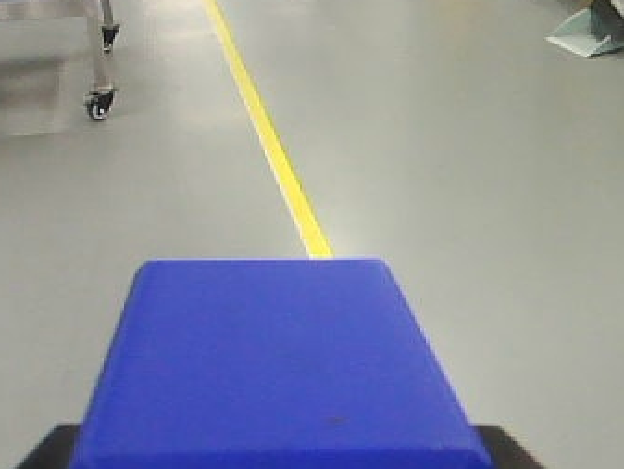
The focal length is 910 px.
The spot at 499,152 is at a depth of 2.6 m.
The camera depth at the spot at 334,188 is 2.5 m.
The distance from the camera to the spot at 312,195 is 2.4 m.
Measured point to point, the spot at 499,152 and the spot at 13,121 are 1.5 m apart.
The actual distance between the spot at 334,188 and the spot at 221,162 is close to 0.4 m.
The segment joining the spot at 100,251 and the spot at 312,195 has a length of 0.6 m.
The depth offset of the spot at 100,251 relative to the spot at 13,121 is -0.7 m.
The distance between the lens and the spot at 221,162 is 2.6 m.
